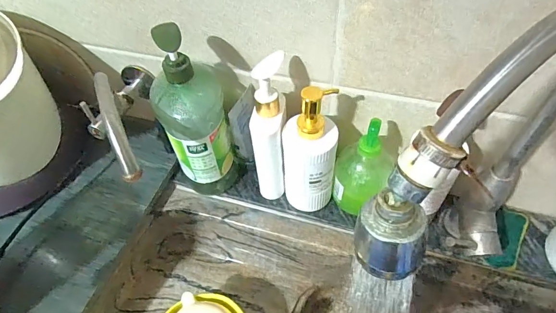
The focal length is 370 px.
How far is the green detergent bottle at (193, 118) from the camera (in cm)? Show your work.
Edges: (153, 26), (229, 186)
Physical span ≈ 25.0 cm
Apparent span = √((229 - 153)² + (186 - 26)²) = 177 px
Depth = focal length · physical span / apparent span = 370 · 25.0 / 177 = 52.3 cm
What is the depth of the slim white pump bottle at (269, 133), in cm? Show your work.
Edges: (269, 54), (265, 198)
Physical span ≈ 20.4 cm
Apparent span = √((269 - 265)² + (198 - 54)²) = 144 px
Depth = focal length · physical span / apparent span = 370 · 20.4 / 144 = 52.4 cm
